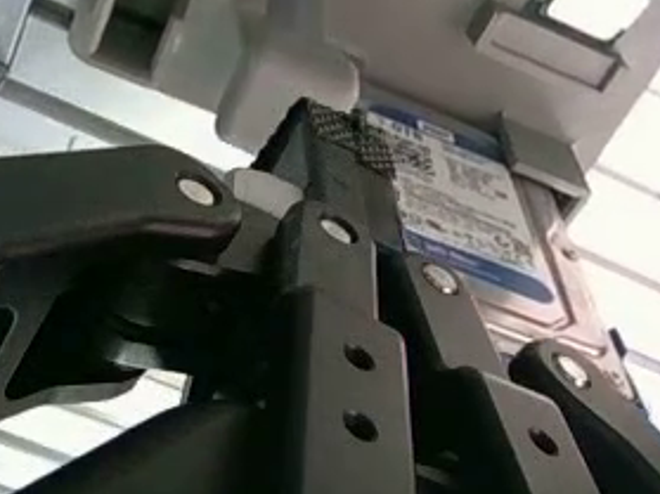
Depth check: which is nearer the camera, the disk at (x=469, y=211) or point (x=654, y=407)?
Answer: The disk at (x=469, y=211)
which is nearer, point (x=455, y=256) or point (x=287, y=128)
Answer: Point (x=287, y=128)
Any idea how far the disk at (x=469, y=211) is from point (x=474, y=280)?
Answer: Approximately 43 mm
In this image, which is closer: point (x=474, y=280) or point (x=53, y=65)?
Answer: Point (x=474, y=280)
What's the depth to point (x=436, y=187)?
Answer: Approximately 319 mm
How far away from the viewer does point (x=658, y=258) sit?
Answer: Approximately 435 mm
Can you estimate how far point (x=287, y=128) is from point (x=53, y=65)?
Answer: Approximately 241 mm
